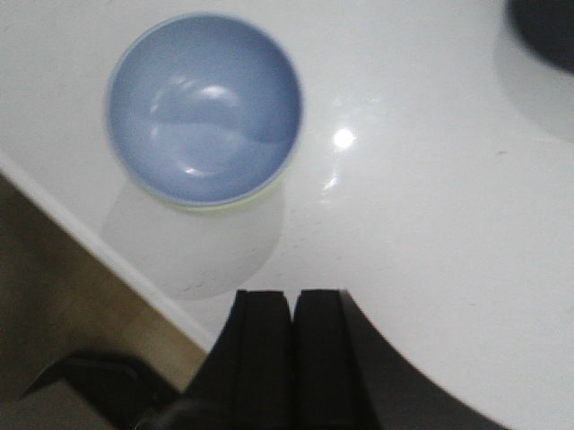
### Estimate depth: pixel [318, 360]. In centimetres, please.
approx. 8.9 cm

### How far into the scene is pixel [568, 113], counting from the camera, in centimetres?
approx. 39.9 cm

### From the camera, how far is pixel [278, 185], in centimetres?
approx. 36.4 cm

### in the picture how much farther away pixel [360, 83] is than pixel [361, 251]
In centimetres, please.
approx. 6.6 cm

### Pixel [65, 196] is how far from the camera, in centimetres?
approx. 35.8 cm

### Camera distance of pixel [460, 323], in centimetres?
approx. 32.3 cm

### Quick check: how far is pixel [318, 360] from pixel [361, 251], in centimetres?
approx. 26.0 cm

